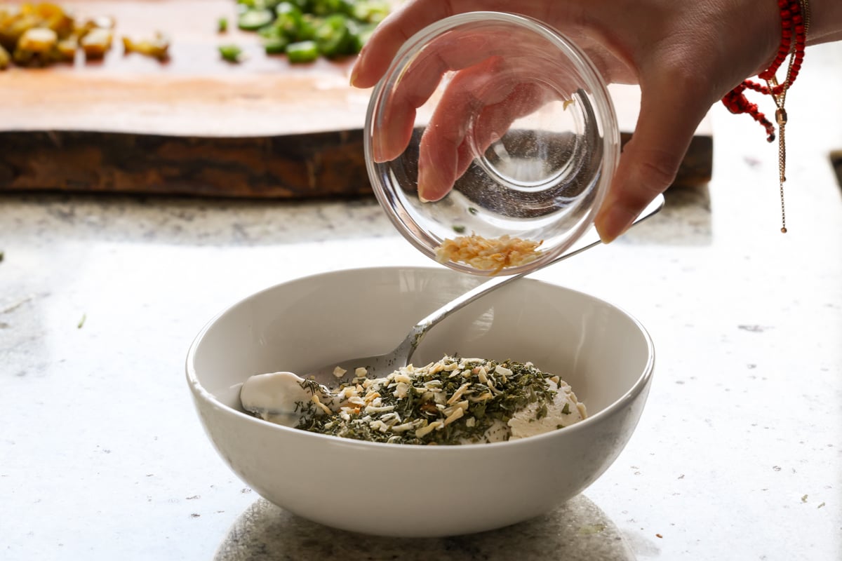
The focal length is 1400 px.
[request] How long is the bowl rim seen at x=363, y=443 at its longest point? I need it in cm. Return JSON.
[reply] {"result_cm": 13.2}
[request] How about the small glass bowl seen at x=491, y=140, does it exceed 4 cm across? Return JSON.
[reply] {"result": true}
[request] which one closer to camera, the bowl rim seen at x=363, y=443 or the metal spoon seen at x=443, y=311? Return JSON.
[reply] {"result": "bowl rim"}
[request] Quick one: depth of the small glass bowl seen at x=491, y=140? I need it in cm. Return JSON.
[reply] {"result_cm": 45.9}
